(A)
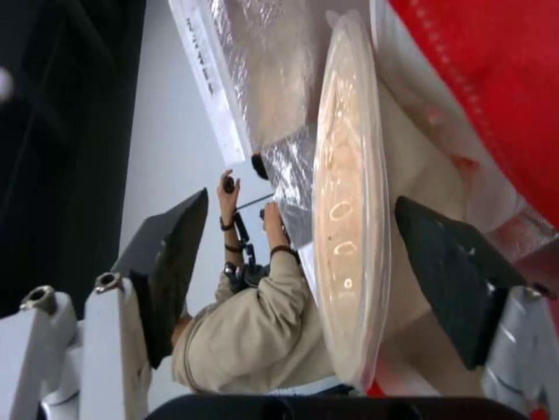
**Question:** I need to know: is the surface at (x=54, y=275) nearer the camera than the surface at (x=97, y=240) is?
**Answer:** Yes

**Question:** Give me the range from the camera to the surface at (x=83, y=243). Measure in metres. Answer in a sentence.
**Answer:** The distance from the camera to the surface at (x=83, y=243) is 2.90 metres.

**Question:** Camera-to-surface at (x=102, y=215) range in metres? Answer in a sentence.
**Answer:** The estimated depth of the surface at (x=102, y=215) from the camera is 3.14 metres.

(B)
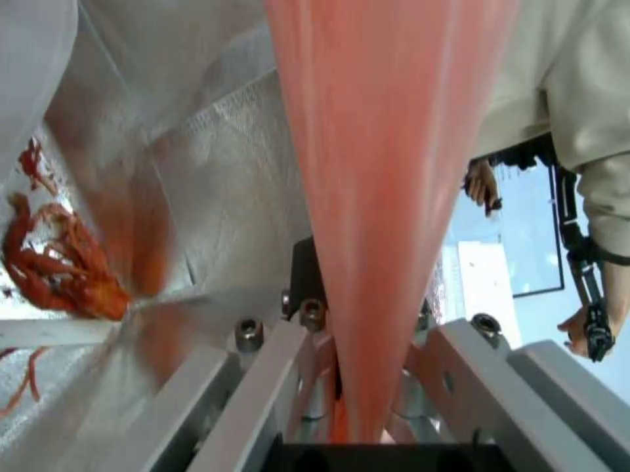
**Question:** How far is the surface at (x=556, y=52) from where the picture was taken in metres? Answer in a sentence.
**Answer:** The distance between the lens and the surface at (x=556, y=52) is 0.61 metres.

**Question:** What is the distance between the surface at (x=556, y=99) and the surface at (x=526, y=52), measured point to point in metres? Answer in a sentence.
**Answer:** Measured point to point, the surface at (x=556, y=99) and the surface at (x=526, y=52) are 0.09 metres apart.

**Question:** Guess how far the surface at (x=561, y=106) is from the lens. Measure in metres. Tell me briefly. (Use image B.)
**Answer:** The surface at (x=561, y=106) is at a depth of 0.61 metres.

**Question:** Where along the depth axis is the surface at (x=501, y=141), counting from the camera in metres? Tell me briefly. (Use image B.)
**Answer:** The surface at (x=501, y=141) is at a depth of 0.69 metres.

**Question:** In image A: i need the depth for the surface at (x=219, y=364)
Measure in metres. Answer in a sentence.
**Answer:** The camera is separated from the surface at (x=219, y=364) by 0.86 metres.

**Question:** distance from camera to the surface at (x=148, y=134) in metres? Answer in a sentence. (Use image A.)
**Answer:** The z-distance from the camera to the surface at (x=148, y=134) is 3.58 metres.

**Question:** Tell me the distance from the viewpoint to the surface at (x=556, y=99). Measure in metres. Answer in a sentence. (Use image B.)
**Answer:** The estimated depth of the surface at (x=556, y=99) from the camera is 0.62 metres.

